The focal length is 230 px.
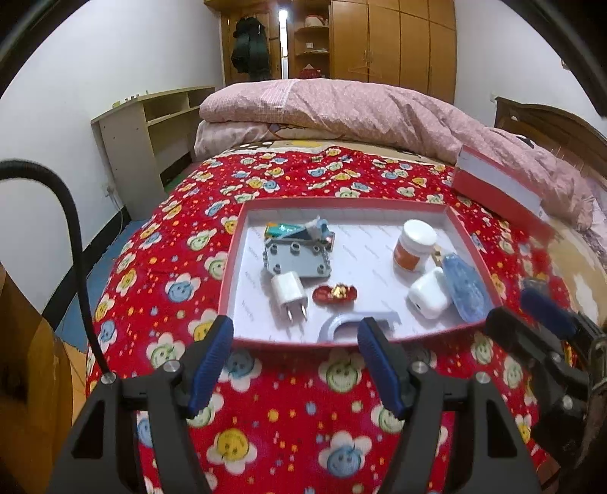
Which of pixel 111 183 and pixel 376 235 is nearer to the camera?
pixel 376 235

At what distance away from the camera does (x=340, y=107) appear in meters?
0.62

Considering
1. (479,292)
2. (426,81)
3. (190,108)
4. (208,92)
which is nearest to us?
(479,292)

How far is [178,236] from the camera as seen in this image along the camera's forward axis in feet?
0.93

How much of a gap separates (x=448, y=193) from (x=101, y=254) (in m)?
1.60

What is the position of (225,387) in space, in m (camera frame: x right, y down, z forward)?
(-0.056, 0.106, 0.166)

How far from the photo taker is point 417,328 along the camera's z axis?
0.631 feet

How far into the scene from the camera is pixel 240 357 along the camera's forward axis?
184mm

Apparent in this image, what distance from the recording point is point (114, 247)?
1.10 m

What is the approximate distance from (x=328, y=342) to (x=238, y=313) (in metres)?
0.09

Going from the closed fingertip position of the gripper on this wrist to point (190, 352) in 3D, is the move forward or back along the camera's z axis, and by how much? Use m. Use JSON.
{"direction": "back", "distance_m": 0.049}

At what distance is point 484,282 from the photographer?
19.9cm

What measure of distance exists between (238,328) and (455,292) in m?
0.21

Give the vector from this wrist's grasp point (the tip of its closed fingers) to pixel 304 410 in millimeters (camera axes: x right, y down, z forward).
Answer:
(8, 83, 24)

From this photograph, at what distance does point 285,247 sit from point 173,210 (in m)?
0.23

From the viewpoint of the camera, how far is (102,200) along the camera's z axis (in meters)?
1.01

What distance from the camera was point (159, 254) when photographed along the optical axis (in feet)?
0.85

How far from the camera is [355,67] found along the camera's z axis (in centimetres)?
194.3

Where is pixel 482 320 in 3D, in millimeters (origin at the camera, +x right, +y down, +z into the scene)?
(179, 58, 161)

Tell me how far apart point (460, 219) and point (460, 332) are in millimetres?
198

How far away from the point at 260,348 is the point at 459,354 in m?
0.19

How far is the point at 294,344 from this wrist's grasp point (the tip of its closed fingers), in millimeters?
39

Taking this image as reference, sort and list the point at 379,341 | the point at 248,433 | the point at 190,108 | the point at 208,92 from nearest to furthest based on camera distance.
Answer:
the point at 379,341, the point at 248,433, the point at 190,108, the point at 208,92

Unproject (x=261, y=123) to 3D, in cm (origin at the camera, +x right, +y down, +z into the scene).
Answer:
(-10.6, -44.4, 66.2)

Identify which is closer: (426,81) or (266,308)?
(266,308)

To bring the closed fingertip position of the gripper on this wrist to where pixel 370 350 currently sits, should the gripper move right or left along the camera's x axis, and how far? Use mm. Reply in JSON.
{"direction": "right", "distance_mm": 35}

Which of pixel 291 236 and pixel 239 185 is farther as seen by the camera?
pixel 239 185
